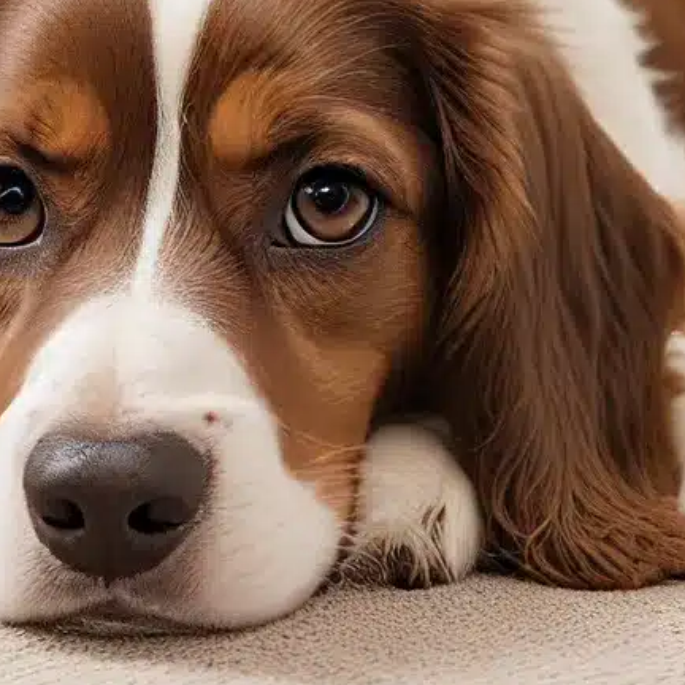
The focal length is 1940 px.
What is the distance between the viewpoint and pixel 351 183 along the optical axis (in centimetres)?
142

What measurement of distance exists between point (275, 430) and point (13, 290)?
0.87 ft

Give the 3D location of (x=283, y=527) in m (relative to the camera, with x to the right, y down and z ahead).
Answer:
(-0.04, 0.12, 1.24)

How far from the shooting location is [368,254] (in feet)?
4.68

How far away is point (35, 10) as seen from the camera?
146 centimetres

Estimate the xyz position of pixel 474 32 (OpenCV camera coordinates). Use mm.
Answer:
(103, -241, 1519)

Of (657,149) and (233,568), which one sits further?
(657,149)

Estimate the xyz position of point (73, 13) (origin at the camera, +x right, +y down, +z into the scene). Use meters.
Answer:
(-0.20, -0.24, 1.43)

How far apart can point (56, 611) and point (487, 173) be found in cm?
52

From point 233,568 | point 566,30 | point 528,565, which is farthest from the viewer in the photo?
point 566,30

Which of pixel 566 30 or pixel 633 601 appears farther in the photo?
pixel 566 30

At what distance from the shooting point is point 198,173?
4.51 feet

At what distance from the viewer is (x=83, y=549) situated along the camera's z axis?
1.17 m

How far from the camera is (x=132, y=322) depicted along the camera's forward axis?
49.7 inches

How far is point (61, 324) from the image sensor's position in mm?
1311

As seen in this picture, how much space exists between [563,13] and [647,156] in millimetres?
175

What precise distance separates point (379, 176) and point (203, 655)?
0.41 m

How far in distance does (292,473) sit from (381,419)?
0.89 ft

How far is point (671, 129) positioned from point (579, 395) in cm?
82

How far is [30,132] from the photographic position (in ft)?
4.54

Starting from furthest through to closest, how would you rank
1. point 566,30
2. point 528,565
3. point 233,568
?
point 566,30 > point 528,565 > point 233,568

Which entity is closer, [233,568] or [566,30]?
[233,568]

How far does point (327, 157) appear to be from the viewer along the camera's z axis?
4.58 ft
